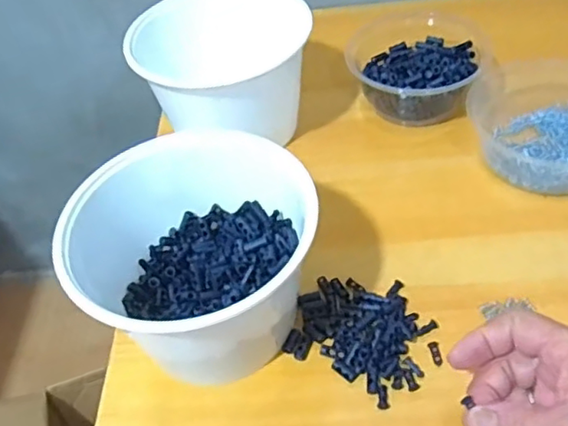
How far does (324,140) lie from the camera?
598 mm

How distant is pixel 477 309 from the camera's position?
1.470 feet

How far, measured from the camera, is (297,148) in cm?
59.0

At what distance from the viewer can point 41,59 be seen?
83.1cm

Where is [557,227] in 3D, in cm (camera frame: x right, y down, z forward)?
(22.3, 1.2, 48.8)

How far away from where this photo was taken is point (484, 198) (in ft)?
1.713

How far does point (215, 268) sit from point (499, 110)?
1.157 ft

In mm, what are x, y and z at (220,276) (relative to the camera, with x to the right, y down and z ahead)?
(-47, 47, 445)

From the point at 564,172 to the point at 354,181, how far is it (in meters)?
0.178

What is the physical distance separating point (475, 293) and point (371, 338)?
9.3 cm

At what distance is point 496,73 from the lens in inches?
25.13

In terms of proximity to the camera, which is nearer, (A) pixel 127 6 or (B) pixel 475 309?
(B) pixel 475 309

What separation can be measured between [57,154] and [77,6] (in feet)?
0.863

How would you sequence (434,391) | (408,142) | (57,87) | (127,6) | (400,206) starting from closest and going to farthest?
(434,391)
(400,206)
(408,142)
(127,6)
(57,87)

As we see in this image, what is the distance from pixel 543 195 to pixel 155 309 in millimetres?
336

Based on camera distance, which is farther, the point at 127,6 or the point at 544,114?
the point at 127,6

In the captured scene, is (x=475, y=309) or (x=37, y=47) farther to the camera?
(x=37, y=47)

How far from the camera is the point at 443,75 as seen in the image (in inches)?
22.80

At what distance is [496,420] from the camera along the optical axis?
0.344 metres

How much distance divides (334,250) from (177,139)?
0.518 ft

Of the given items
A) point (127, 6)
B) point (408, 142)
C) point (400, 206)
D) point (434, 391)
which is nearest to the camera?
point (434, 391)

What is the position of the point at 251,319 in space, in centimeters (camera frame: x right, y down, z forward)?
(-2.1, 7.0, 39.2)

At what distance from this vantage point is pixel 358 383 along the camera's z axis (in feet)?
1.368
